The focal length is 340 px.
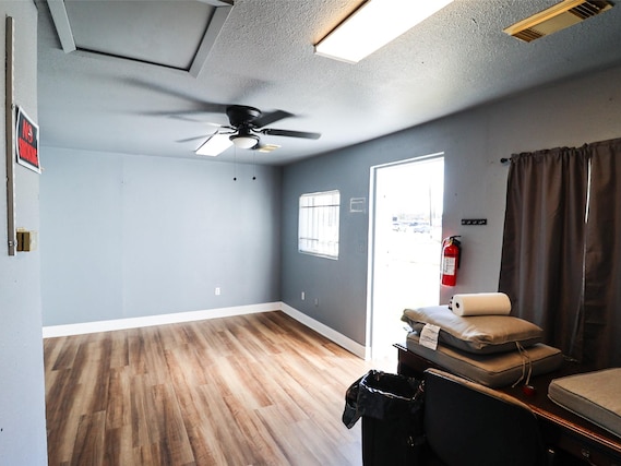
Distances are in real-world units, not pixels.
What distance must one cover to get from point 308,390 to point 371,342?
106cm

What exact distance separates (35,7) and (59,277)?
3973 millimetres

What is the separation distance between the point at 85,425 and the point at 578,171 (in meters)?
3.80

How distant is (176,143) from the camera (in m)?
3.97

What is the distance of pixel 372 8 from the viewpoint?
1.30 m

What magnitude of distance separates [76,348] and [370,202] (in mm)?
3912

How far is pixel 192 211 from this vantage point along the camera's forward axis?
512 centimetres

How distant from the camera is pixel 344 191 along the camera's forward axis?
4248mm

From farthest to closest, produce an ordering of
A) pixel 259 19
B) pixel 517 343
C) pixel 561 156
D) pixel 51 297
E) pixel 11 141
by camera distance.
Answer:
pixel 51 297 → pixel 561 156 → pixel 517 343 → pixel 259 19 → pixel 11 141

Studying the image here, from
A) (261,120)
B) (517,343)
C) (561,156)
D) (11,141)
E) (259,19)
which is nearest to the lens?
(11,141)

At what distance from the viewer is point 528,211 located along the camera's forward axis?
2.24 metres

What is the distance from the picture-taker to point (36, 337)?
1396 mm

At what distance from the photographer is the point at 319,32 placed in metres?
1.55

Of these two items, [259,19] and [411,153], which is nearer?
[259,19]

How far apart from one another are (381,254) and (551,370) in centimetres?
221

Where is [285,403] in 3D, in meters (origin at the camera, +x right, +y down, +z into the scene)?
(-0.22, 1.48, 2.90)

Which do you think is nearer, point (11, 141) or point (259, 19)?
point (11, 141)

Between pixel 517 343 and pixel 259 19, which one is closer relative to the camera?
pixel 259 19

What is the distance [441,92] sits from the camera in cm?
230

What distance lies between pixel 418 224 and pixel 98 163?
4.36 m

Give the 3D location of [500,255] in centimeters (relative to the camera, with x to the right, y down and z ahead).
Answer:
(137, 17, 247)

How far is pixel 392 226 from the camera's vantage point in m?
3.94

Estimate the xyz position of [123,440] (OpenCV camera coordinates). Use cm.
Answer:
(-133, 148, 235)
